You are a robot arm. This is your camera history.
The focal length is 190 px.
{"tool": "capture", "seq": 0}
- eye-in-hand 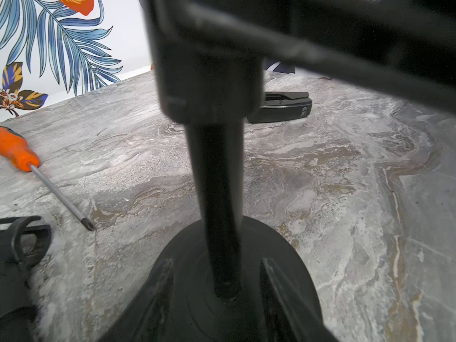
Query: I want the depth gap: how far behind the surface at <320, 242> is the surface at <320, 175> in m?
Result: 0.053
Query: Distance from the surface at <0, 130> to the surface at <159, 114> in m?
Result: 0.210
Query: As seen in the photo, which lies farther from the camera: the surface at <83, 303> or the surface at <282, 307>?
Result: surface at <83, 303>
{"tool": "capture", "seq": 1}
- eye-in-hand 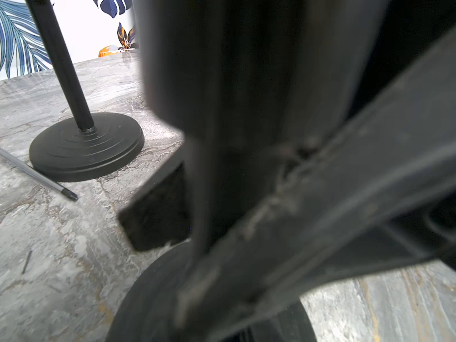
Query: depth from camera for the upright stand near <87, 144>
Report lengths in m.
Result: 0.190
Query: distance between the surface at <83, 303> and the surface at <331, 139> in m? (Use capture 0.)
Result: 0.301
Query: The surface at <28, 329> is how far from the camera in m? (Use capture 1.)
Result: 0.101
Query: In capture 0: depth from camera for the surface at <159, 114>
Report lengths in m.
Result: 0.325
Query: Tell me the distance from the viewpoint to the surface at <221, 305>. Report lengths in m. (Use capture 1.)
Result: 0.043
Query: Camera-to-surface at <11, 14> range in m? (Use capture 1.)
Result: 0.339
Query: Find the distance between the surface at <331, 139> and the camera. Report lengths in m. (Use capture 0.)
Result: 0.263
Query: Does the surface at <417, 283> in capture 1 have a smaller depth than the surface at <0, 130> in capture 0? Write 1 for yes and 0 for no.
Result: 1
